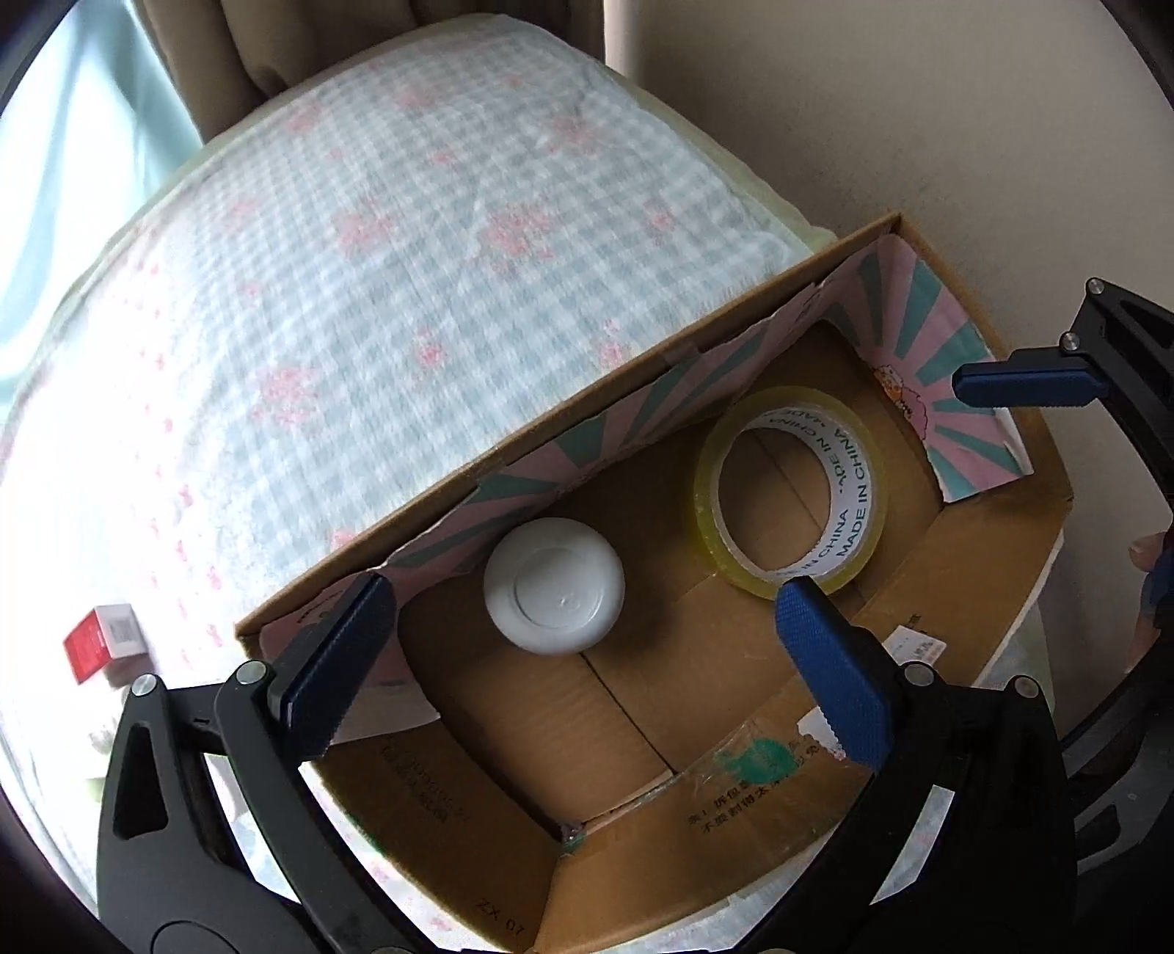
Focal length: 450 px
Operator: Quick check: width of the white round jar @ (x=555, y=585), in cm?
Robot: approximately 5.4 centimeters
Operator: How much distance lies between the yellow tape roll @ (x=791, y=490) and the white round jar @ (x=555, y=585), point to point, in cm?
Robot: approximately 13.2 centimeters
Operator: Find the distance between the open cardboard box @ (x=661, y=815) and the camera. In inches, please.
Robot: approximately 5.9 inches
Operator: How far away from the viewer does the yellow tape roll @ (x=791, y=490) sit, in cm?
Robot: approximately 21.7 centimeters
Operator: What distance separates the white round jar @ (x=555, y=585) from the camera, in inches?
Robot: approximately 6.4 inches
